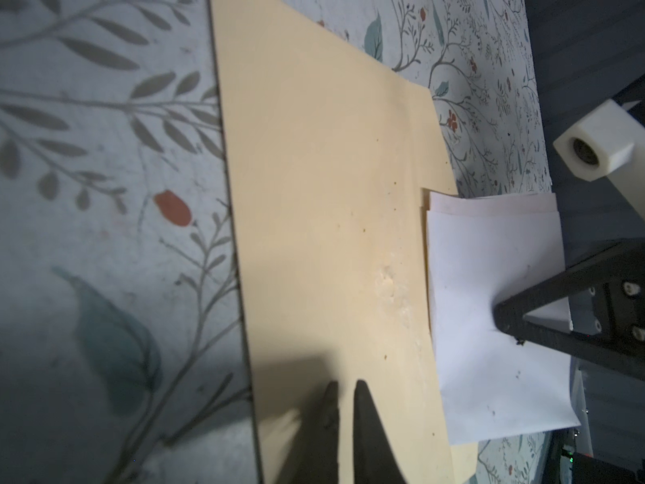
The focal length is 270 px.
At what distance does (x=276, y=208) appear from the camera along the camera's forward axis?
0.092 meters

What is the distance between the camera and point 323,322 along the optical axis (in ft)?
0.327

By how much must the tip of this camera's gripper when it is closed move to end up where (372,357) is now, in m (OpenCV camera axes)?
(0.014, -0.005, 0.020)

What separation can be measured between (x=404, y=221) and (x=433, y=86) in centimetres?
10.2

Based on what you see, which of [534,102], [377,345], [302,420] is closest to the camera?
[302,420]

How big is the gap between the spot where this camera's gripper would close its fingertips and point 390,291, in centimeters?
4.9

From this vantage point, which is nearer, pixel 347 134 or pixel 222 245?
pixel 222 245

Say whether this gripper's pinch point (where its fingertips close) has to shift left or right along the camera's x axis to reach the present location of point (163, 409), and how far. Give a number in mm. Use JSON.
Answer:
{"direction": "left", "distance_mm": 45}

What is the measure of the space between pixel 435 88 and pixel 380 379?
0.174m

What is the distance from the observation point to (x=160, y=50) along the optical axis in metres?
0.075

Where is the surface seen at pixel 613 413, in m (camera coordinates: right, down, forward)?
(0.554, 0.304, 0.467)

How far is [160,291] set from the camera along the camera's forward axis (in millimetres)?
69

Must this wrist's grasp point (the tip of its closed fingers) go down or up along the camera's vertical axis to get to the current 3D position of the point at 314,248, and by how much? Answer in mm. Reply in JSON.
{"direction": "up", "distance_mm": 49}

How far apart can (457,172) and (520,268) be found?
0.077 metres

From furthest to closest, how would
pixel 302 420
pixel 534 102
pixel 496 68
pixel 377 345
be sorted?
1. pixel 534 102
2. pixel 496 68
3. pixel 377 345
4. pixel 302 420

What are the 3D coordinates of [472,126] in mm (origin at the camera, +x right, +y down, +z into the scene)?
(129, -92, 222)

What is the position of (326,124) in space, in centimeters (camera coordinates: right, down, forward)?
(0.2, -4.5, 11.0)

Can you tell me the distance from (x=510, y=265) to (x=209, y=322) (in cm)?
16.4

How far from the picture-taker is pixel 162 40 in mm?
75

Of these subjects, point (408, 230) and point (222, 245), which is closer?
point (222, 245)

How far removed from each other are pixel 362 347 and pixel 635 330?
141mm

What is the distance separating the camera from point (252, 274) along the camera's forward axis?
0.276 ft

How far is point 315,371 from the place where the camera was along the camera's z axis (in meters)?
0.095

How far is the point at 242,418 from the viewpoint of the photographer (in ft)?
0.259

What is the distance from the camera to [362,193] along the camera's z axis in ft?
0.394

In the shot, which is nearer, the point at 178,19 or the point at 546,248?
the point at 178,19

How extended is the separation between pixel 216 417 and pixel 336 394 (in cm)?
3.4
